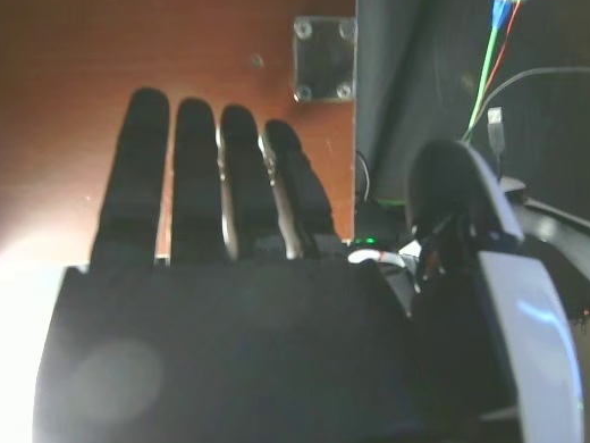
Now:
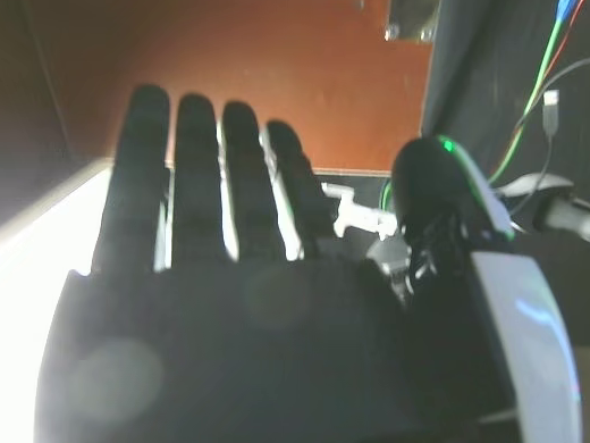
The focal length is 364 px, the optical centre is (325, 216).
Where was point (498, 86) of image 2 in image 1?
[441, 85]
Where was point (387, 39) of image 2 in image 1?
[298, 100]
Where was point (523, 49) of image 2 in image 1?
[462, 45]
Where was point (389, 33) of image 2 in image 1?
[300, 94]
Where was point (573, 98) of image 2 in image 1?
[516, 88]
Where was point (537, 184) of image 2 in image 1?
hidden
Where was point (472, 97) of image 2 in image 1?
[416, 98]
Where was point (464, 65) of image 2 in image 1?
[404, 67]
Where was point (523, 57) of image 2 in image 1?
[463, 53]
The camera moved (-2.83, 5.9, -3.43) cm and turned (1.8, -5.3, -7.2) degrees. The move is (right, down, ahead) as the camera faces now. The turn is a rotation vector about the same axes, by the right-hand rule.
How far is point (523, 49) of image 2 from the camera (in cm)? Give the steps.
Same point in image 1: (462, 45)
Lens distortion: too large to triangulate
Depth ≈ 64.1 cm
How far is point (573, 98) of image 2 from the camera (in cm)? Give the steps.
Same point in image 1: (516, 88)
Lens distortion: too large to triangulate
Depth ≈ 71.0 cm
